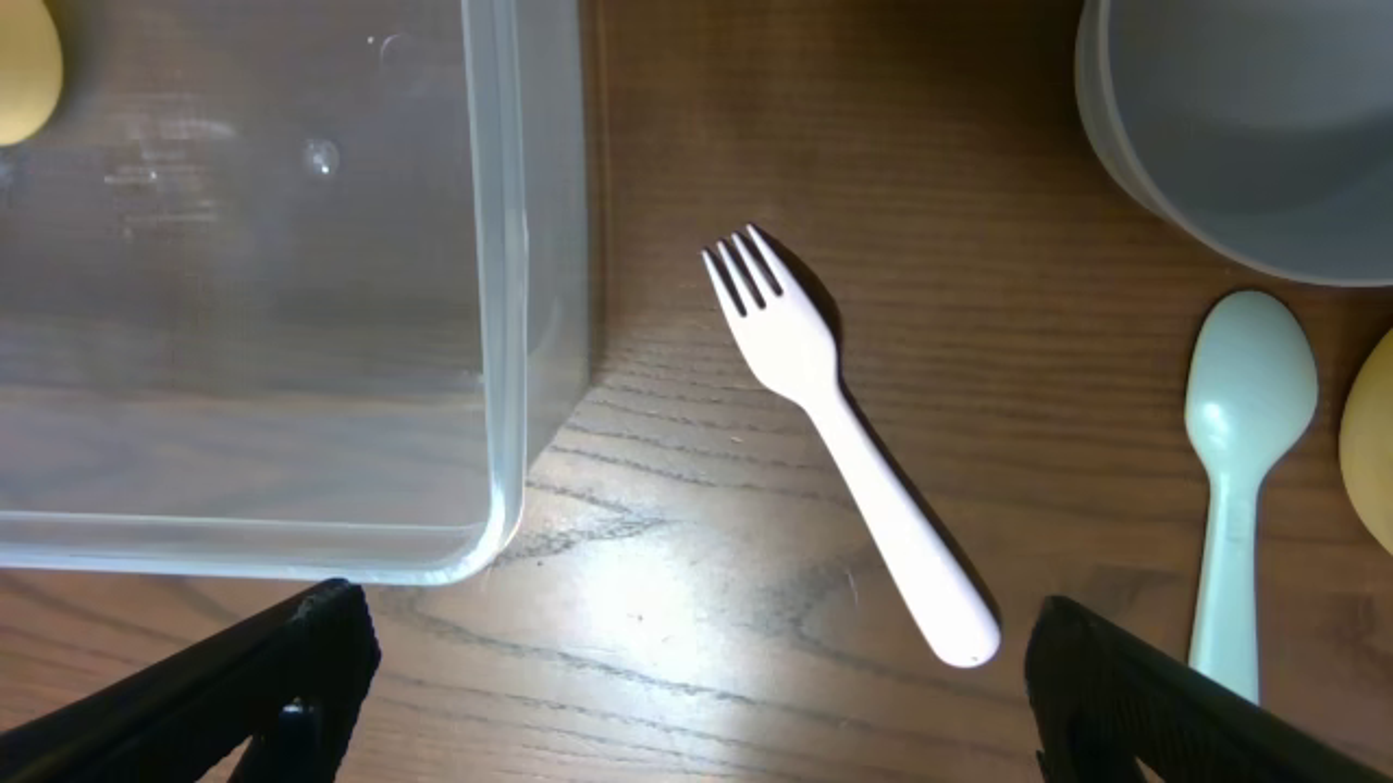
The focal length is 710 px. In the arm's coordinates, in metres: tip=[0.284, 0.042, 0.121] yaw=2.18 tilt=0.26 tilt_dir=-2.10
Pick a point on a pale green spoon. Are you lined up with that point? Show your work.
Pale green spoon: at (1241, 466)
Spot straight below the gripper: (737, 416)
Offset right in the image: about 0.148 m
Offset up in the image: about -0.008 m
Image right, in the arm's axes = (cos(yaw), sin(yaw)) = (cos(2.18), sin(2.18)) = (-0.572, 0.820)
Image up, in the arm's axes = (-sin(yaw), cos(yaw)) = (-0.820, -0.572)
Move = offset right * image right + offset up * image up = 0.148 * (-0.572, 0.820) + (-0.008) * (-0.820, -0.572) = (-0.078, 0.126) m
Target = tip + move = (0.284, 0.042) + (-0.078, 0.126) = (0.206, 0.168) m
Length of the move = sqrt((-0.078)^2 + 0.126^2) = 0.148 m
Lined up (within 0.02 m)? 0.148 >= 0.02, so no
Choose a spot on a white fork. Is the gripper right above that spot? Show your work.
White fork: at (849, 466)
Spot straight below the gripper: (737, 416)
Offset right in the image: about 0.036 m
Offset up in the image: about -0.015 m
Image right, in the arm's axes = (cos(yaw), sin(yaw)) = (cos(2.18), sin(2.18)) = (-0.572, 0.820)
Image up, in the arm's axes = (-sin(yaw), cos(yaw)) = (-0.820, -0.572)
Move = offset right * image right + offset up * image up = 0.036 * (-0.572, 0.820) + (-0.015) * (-0.820, -0.572) = (-0.008, 0.038) m
Target = tip + move = (0.284, 0.042) + (-0.008, 0.038) = (0.276, 0.080) m
Length of the move = sqrt((-0.008)^2 + 0.038^2) = 0.039 m
Lined up (within 0.02 m)? 0.039 >= 0.02, so no
